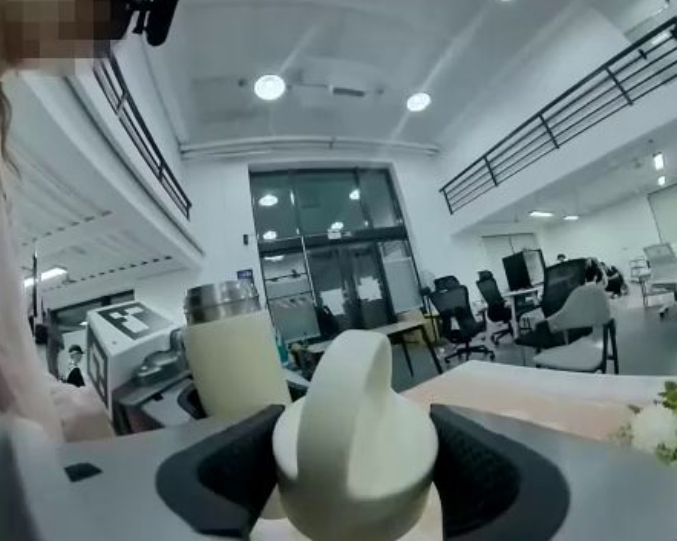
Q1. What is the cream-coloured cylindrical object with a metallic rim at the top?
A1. It is an open insulated bottle or flask.

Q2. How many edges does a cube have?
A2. Twelve edges

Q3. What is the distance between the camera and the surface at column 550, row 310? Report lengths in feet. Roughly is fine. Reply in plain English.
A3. About 5 ft.

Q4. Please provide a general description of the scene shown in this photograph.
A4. The photograph shows a bright, high-ceilinged indoor workspace with white walls, upper-level railings and a large glazed entrance. Office chairs and desks stand in the background, while a gripper and several objects occupy the foreground. Round ceiling lights illuminate the room.

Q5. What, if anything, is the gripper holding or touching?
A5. A cream-coloured lid with a handle

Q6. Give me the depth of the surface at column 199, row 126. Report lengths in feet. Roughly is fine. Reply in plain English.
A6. Around 13 ft.

